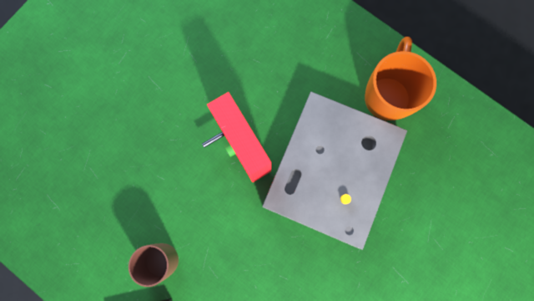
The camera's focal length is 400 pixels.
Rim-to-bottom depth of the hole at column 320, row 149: 0.2 in
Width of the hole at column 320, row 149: 0.5 in
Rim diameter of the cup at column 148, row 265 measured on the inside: 1.8 in
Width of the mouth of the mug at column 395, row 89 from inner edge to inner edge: 2.9 in
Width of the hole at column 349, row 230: 0.5 in
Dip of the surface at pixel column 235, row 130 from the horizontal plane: 0 deg
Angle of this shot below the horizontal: 81 deg
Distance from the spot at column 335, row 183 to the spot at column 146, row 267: 11.0 in
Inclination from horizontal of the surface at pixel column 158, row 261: 0 deg
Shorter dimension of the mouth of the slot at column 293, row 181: 0.6 in
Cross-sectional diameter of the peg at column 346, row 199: 0.5 in
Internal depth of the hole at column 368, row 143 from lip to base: 0.8 in
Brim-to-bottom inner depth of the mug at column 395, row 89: 2.9 in
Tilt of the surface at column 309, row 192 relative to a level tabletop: 0 deg
